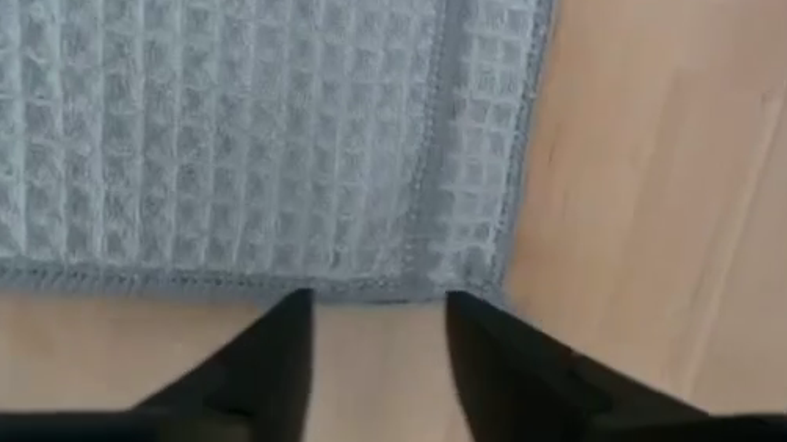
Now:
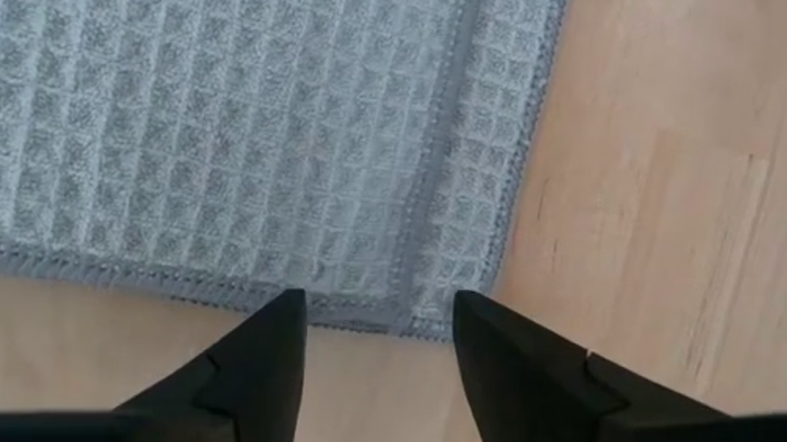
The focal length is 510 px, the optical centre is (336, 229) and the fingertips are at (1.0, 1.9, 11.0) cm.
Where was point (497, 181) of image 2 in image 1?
[505, 137]
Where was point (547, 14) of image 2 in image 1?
out of view
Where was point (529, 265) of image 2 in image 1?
[541, 218]
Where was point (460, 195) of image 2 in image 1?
[469, 158]
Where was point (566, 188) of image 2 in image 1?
[576, 136]
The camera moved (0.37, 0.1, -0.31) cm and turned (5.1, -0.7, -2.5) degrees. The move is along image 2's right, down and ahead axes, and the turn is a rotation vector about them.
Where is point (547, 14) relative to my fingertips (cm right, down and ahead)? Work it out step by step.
Same point in image 1: out of view, so can't triangulate
Depth by eye ≈ 12.4 cm
Right of the camera = (x − centre x) × depth / focal length = (547 − 336) × 12.4 / 510 = 5.1 cm
Down from the camera = (y − centre y) × depth / focal length = (14 − 229) × 12.4 / 510 = -5.2 cm
Offset = (right, down, depth) − fingertips = (5.1, -5.2, 12.4) − (1.0, 1.9, 11.0) = (4.1, -7.1, 1.4) cm
Would the fingertips close on that exact spot? no
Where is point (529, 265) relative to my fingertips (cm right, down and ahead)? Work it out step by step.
Same point in image 1: (541, 218)
Lens distortion: small
With the camera's turn undone = (541, 218) rotated by (-5.1, 0.7, 2.5) degrees = (548, 273)
Shift in x = 548 − 529 = 19 px
Pixels from centre = 548 − 336 = 212 px
Depth = (focal length × move right − pixels from centre × move ahead) / shift = (510 × 0.37 − 212 × (-0.31)) / 19 = (188.7 − (-65.72)) / 19 = 254.42 / 19 = 13.4 cm
Right of the camera = (x − centre x) × depth / focal length = (529 − 336) × 13.4 / 510 = 5.1 cm
Down from the camera = (y − centre y) × depth / focal length = (265 − 229) × 13.4 / 510 = 0.9 cm
Offset = (right, down, depth) − fingertips = (5.1, 0.9, 13.4) − (1.0, 1.9, 11.0) = (4.1, -1.0, 2.4) cm
Would the fingertips close on that exact spot? no
